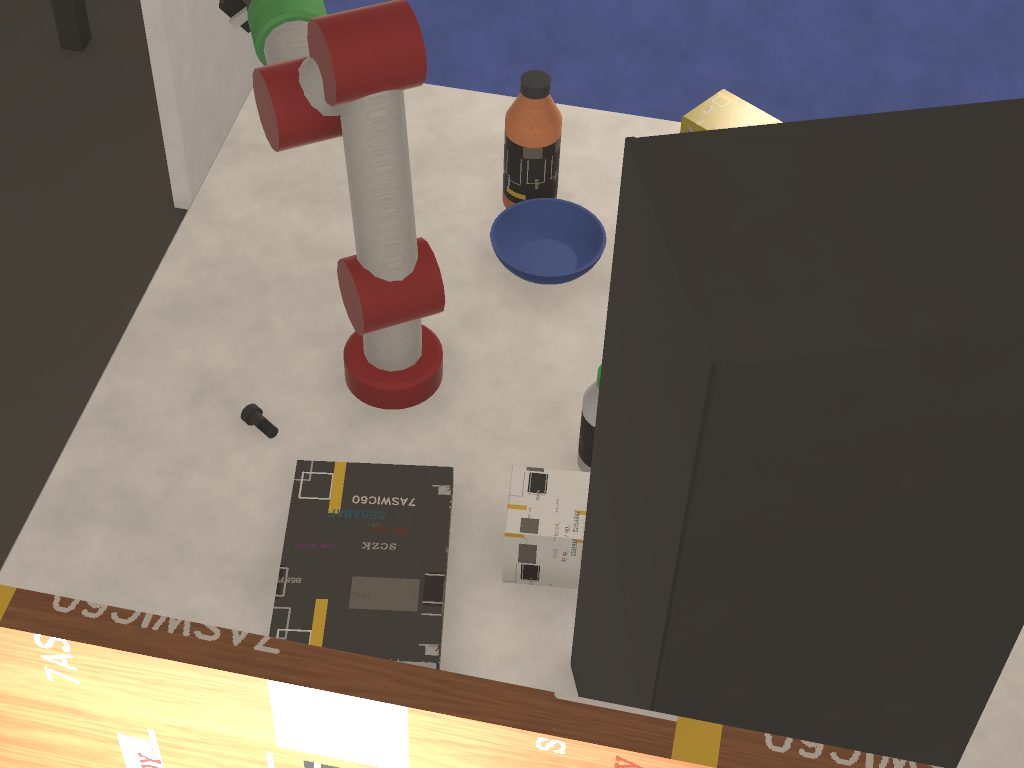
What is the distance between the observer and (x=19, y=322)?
2.706 meters

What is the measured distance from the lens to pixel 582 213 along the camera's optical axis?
1.614 metres

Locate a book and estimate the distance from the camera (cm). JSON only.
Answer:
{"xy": [366, 560], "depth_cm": 132.9}

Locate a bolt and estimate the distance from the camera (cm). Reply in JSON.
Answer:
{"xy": [258, 420], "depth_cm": 143.8}

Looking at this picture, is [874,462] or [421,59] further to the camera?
[421,59]

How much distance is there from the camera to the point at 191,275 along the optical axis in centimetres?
158.2

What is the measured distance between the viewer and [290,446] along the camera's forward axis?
4.715 feet

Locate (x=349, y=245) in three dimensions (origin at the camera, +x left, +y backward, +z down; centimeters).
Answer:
(16.4, -161.8, -14.0)

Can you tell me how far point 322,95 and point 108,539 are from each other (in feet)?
1.371

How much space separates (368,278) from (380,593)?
27.0 centimetres

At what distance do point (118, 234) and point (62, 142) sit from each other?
293 mm

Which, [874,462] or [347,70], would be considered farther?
[347,70]

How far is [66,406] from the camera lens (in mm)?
2582

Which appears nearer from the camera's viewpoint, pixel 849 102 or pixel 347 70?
pixel 347 70

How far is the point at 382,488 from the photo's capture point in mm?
1381

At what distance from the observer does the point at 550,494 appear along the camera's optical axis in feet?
4.329

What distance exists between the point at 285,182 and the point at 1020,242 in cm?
98.6

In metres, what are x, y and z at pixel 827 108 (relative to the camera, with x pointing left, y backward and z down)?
(-0.387, -1.964, -0.338)

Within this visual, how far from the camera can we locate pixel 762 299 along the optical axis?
0.810 metres
